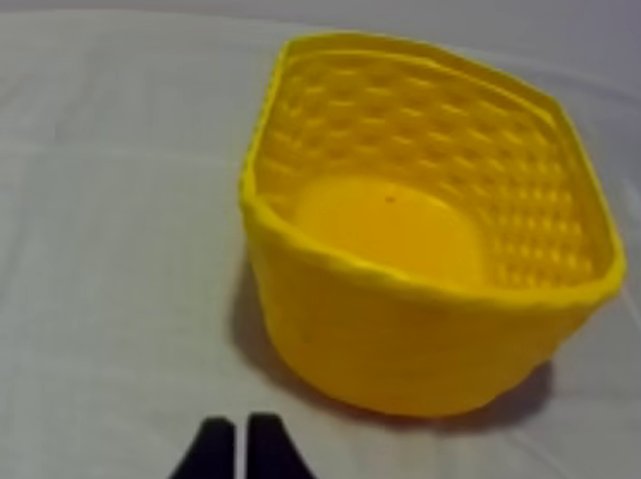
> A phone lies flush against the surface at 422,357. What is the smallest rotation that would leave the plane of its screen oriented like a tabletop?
84 degrees.
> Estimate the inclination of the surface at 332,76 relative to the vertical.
7 degrees.
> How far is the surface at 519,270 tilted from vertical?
16 degrees.
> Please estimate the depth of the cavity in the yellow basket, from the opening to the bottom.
0.10 m.
